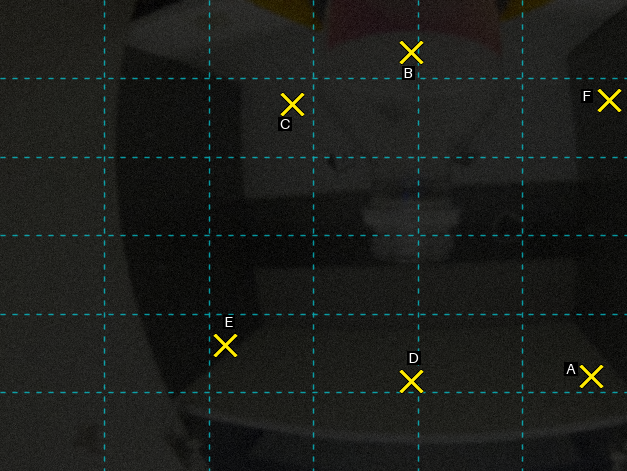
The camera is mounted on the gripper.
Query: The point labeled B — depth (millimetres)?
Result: 89 mm
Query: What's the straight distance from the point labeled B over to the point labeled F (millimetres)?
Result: 362 mm
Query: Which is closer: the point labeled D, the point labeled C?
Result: the point labeled D
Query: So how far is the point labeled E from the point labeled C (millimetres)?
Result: 428 mm
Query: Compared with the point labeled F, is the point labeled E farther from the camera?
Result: yes
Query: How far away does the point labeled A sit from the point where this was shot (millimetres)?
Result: 325 mm
